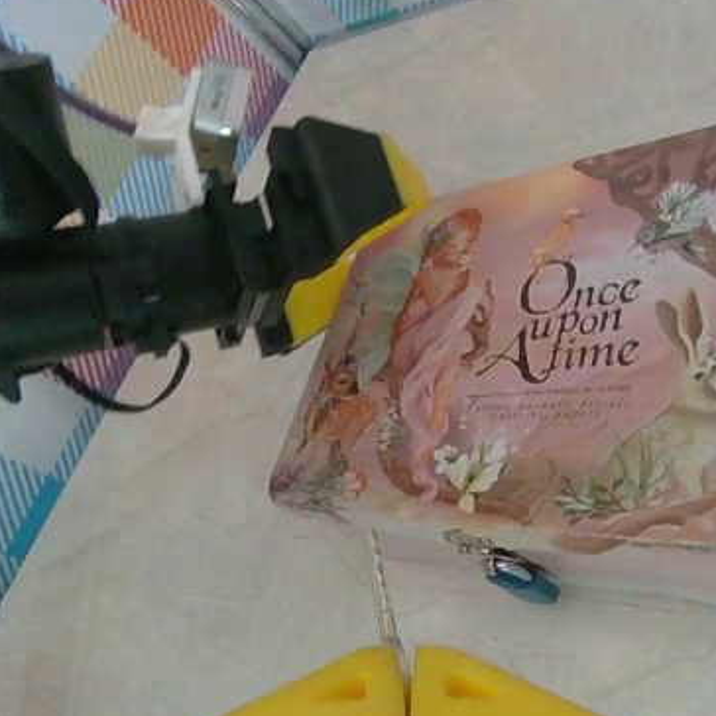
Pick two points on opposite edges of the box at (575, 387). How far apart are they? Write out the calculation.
Actual span ≈ 19.4 cm
Opposite edges: (562, 588), (591, 158)
Span in pixels = √((591 − 562)² + (588 − 158)²) = 431 px
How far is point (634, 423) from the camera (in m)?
0.273
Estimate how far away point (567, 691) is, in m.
0.332
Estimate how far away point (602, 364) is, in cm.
29.4
